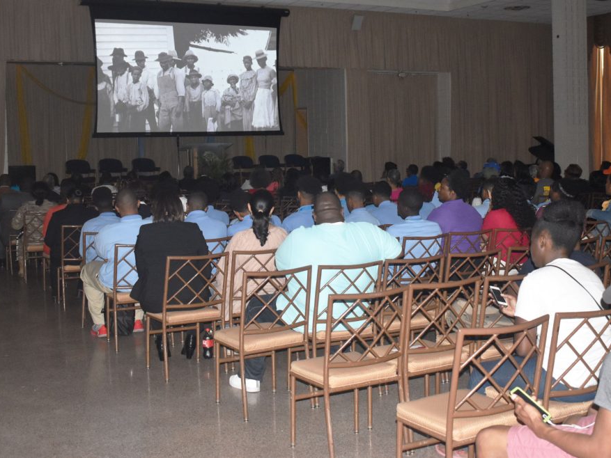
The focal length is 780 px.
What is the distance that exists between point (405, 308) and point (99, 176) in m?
13.9

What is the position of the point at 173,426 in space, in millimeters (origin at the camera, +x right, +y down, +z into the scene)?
(-643, 966, 3842)

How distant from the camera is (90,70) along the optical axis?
57.2ft

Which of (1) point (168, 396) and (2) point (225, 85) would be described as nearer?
(1) point (168, 396)

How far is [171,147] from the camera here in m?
18.4

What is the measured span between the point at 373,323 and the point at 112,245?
258 cm

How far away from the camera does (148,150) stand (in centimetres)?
1813

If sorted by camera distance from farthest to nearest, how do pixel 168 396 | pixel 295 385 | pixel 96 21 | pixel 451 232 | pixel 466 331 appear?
pixel 96 21, pixel 451 232, pixel 168 396, pixel 295 385, pixel 466 331

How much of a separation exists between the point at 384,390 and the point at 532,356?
1407 mm

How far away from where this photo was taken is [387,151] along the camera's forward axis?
54.4ft

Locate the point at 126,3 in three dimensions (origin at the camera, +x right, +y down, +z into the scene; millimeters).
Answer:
(-2964, -3732, 13034)

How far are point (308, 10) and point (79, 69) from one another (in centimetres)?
558

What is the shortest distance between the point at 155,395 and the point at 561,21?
10878 mm

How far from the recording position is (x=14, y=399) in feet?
14.2

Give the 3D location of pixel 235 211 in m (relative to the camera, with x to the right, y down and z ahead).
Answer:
(-0.49, -0.12, 5.52)

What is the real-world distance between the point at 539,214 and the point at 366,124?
989cm

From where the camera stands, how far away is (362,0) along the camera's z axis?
14387mm

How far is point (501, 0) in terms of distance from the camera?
1473 cm

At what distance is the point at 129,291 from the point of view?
17.8 feet

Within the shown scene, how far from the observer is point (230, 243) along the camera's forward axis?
474 cm

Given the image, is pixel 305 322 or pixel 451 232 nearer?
pixel 305 322

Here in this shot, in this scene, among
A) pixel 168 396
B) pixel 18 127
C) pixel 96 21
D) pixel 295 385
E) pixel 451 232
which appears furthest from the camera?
pixel 18 127

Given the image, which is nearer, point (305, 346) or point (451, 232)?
point (305, 346)
